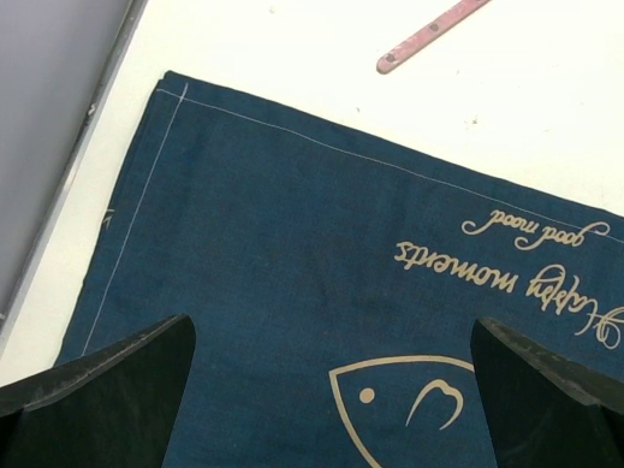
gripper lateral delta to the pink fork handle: Right by 9.1cm.
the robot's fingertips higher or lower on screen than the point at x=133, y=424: Higher.
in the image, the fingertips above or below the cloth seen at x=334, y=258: Below.
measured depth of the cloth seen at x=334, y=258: 36.0cm.
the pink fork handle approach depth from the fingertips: 32.9cm.
